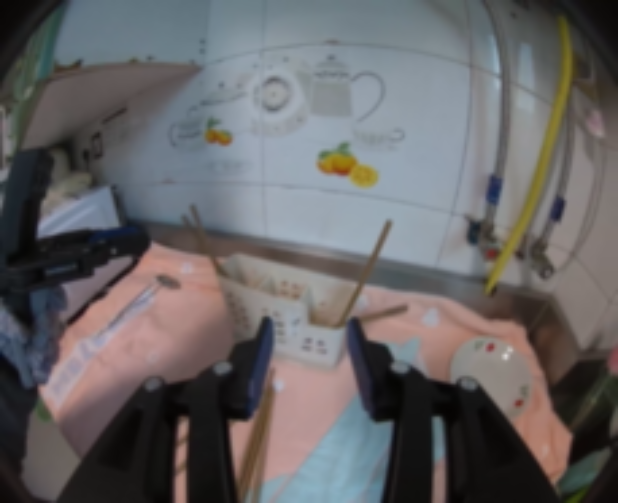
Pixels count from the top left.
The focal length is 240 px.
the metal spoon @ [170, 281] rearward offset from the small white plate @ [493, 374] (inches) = 7.3
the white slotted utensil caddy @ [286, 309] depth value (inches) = 11.5
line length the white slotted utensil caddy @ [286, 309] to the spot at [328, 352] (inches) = 3.7
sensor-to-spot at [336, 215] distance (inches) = 15.8
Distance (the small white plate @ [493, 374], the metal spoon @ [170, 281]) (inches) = 27.4
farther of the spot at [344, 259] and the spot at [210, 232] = spot at [210, 232]
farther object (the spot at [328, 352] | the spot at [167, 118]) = spot at [167, 118]
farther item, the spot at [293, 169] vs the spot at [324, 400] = spot at [293, 169]
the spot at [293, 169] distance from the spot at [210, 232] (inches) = 9.5
